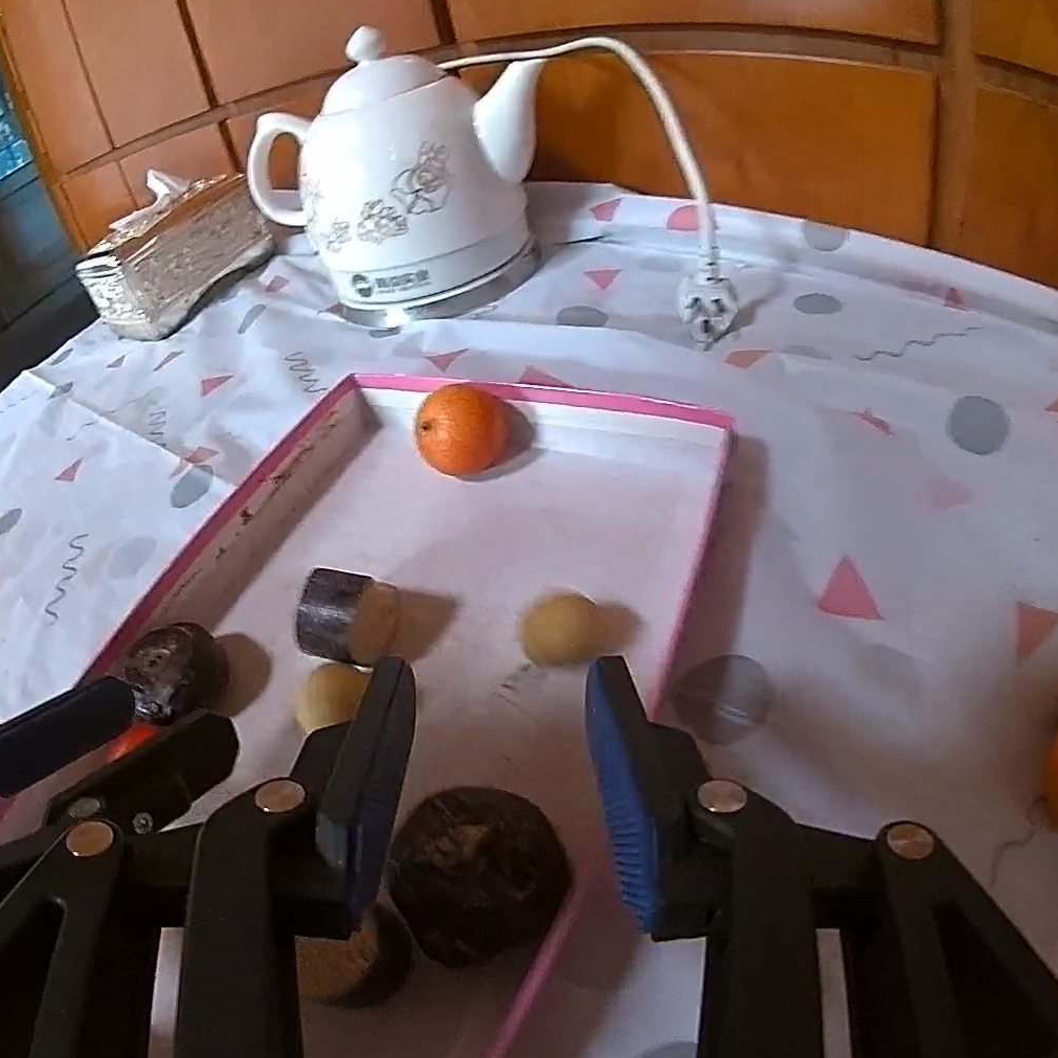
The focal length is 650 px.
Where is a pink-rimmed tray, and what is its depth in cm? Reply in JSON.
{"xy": [603, 500], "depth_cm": 25.5}
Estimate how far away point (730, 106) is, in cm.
35.3
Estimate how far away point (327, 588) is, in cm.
20.4
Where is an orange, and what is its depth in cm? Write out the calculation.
Location: (457, 425)
Edges: (414, 430), (507, 430)
Apparent span = 507 - 414 = 93 px
Actual span ≈ 3.8 cm
Depth = focal length × actual span / apparent span = 650 × 3.8 / 93 = 26.6 cm
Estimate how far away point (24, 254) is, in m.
3.026
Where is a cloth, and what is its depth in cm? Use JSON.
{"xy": [992, 491], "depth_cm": 22.0}
